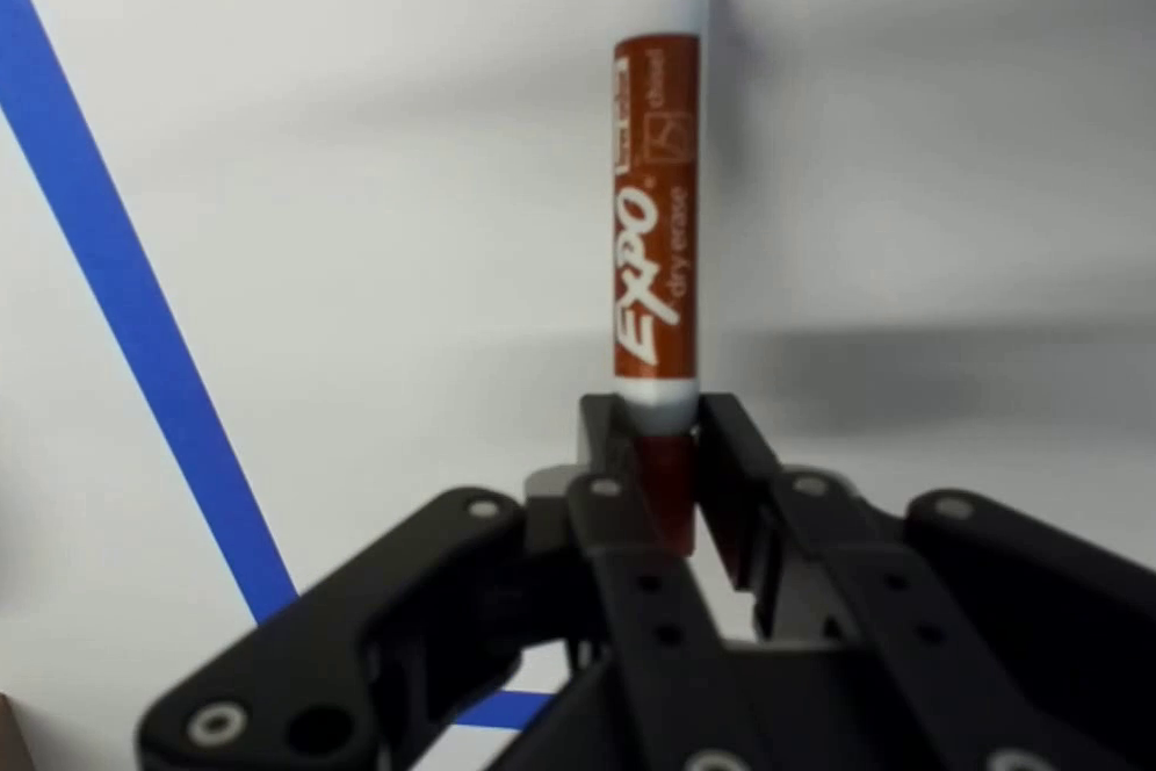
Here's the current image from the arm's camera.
the label grasp width	1.5 cm.
the label estimated length	6.3 cm.
